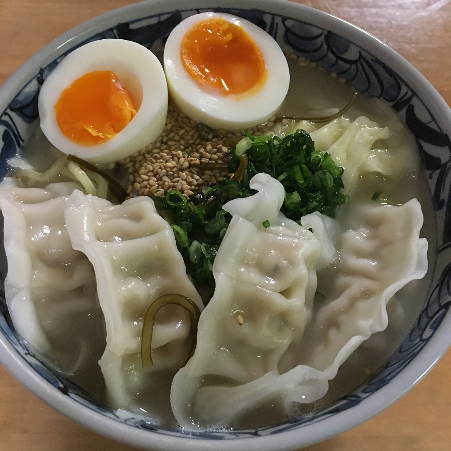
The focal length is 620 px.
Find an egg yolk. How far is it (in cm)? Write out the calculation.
Position in the image: (223, 57)
Edge pixels: (186, 34), (263, 82)
Apparent size = √((263 - 186)² + (82 - 34)²) = 91 px
Real size ≈ 3.5 cm
Depth = focal length · real size / apparent size = 620 · 3.5 / 91 = 23.8 cm
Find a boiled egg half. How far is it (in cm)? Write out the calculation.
Position in the image: (105, 101)
Edge pixels: (44, 133), (162, 68)
Apparent size = √((162 - 44)² + (133 - 68)²) = 135 px
Real size ≈ 4.9 cm
Depth = focal length · real size / apparent size = 620 · 4.9 / 135 = 22.5 cm
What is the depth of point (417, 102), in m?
0.220
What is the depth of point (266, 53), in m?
0.235
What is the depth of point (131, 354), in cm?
19.6
